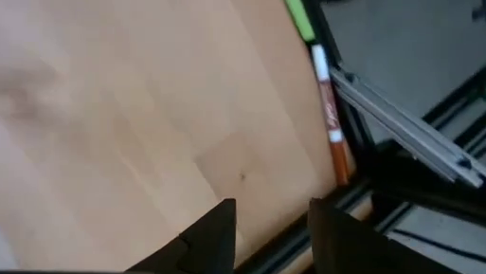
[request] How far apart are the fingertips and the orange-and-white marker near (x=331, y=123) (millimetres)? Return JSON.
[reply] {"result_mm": 211}
